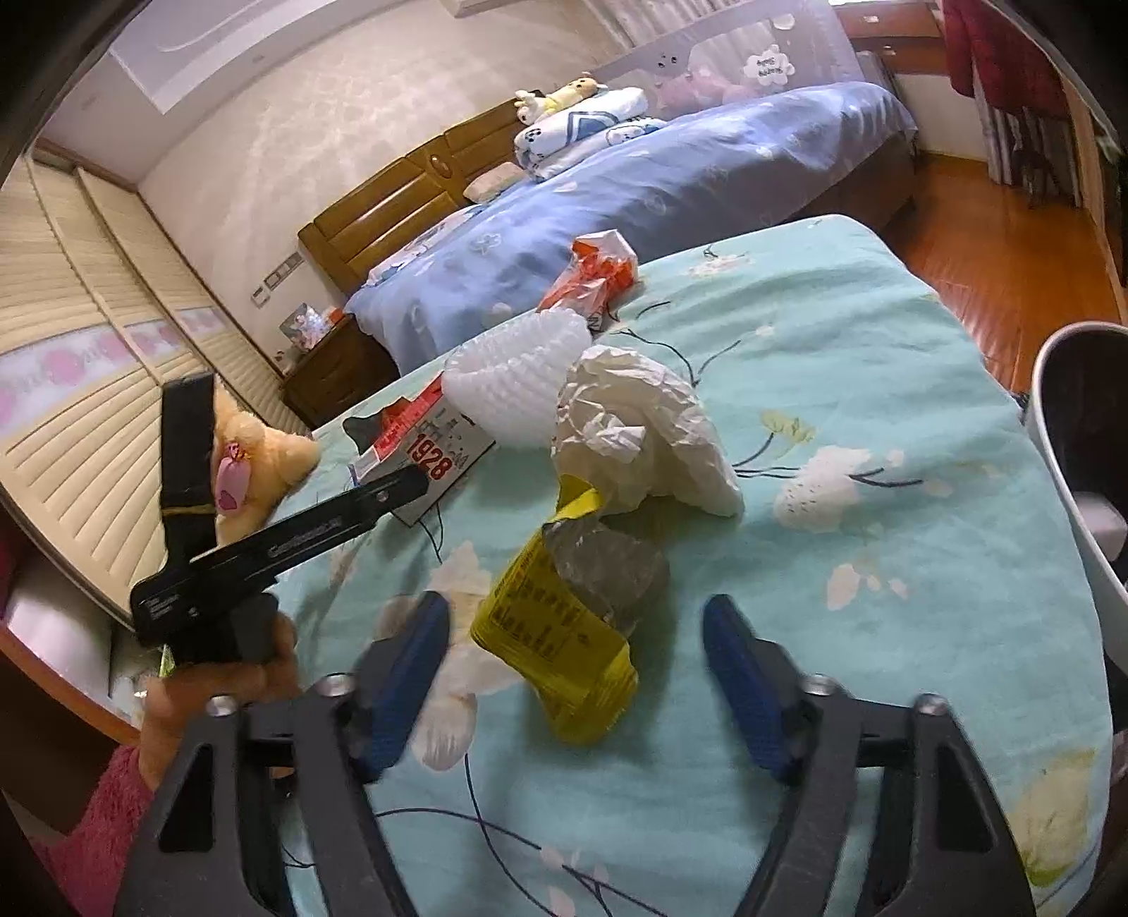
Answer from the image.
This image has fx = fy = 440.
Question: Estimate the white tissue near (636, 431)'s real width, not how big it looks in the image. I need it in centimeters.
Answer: about 5.1 centimeters

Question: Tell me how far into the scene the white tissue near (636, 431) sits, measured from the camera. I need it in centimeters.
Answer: about 12.0 centimeters

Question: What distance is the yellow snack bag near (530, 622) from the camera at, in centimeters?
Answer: about 10.5 centimeters

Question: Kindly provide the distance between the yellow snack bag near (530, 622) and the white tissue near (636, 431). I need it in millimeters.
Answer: about 59 millimeters

